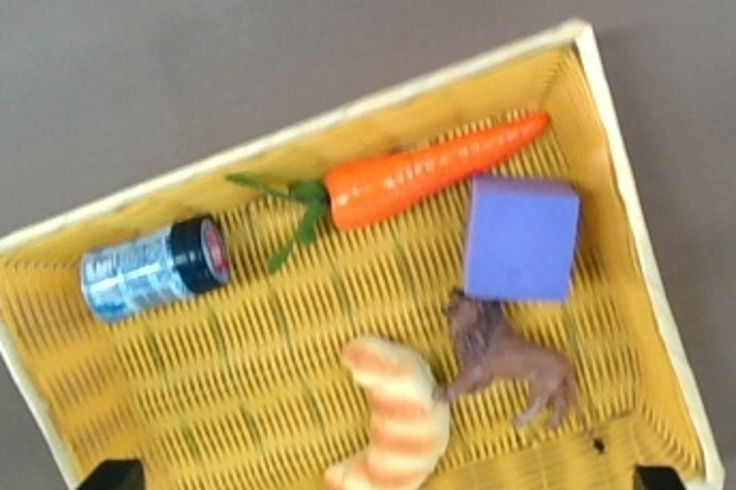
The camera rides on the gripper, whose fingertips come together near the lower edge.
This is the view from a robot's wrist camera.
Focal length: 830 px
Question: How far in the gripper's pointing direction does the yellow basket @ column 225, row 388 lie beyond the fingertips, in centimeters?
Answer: about 37.9 cm

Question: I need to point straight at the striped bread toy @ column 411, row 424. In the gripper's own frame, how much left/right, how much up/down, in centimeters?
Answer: left by 1.1 cm, then down by 13.1 cm

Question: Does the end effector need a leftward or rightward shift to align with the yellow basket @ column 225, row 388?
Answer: left

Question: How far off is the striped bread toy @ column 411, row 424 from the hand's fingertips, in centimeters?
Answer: about 36.4 cm

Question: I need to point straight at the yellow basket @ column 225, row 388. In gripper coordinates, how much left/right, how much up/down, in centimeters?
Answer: left by 13.7 cm, then down by 12.2 cm

